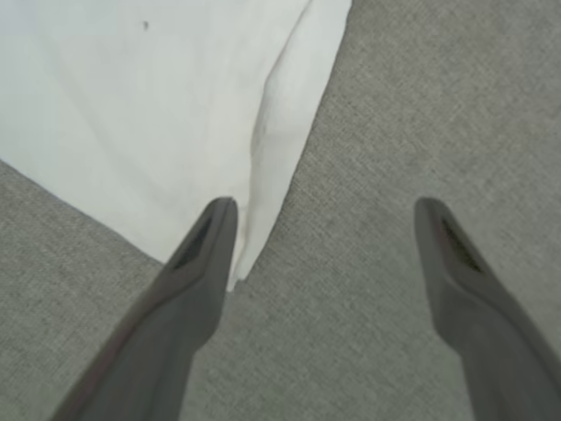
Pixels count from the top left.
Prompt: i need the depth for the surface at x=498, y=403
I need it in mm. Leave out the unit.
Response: 64

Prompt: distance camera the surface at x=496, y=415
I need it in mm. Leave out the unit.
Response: 65

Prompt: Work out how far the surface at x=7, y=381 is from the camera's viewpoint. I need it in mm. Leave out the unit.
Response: 167

